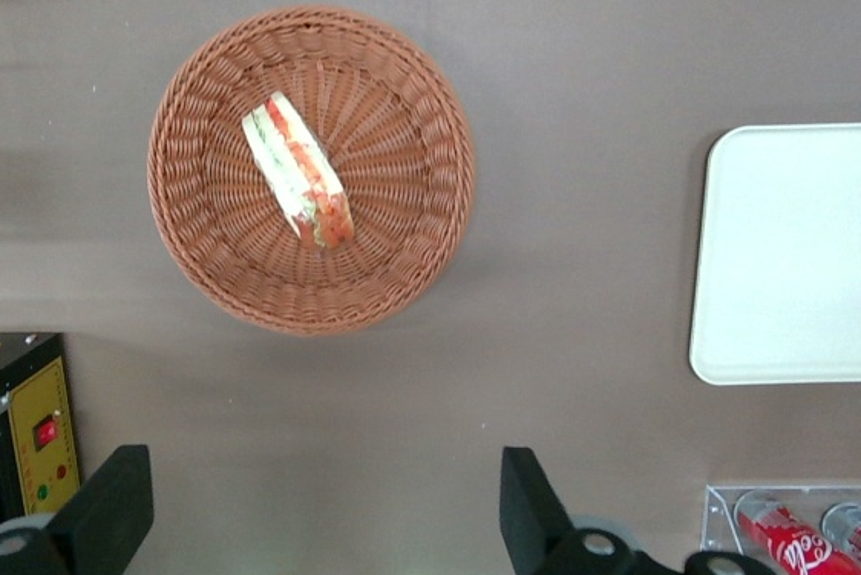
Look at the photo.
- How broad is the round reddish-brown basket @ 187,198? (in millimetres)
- Roughly 293 millimetres
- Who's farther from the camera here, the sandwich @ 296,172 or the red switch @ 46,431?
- The red switch
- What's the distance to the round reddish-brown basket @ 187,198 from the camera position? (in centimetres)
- Roughly 56.5 centimetres
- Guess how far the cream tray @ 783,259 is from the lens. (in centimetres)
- Roughly 60.0 centimetres
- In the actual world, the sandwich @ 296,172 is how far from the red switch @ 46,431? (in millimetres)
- Roughly 370 millimetres
